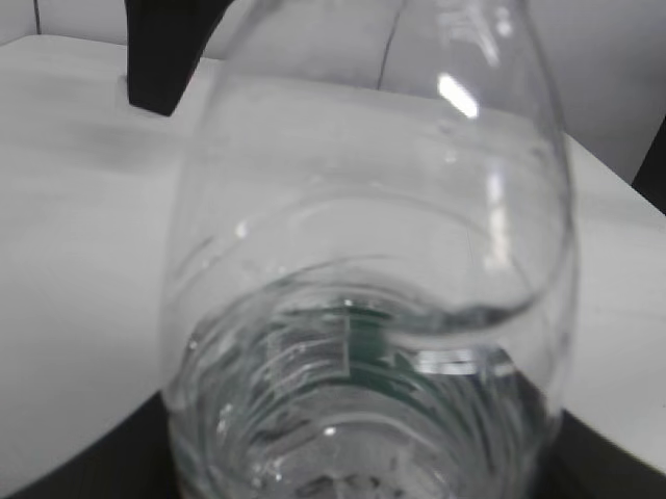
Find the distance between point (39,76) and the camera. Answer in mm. 481 millimeters
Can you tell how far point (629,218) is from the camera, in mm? 402 millimeters
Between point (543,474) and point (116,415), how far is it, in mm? 162 millimeters
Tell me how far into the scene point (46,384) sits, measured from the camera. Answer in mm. 197 millimeters
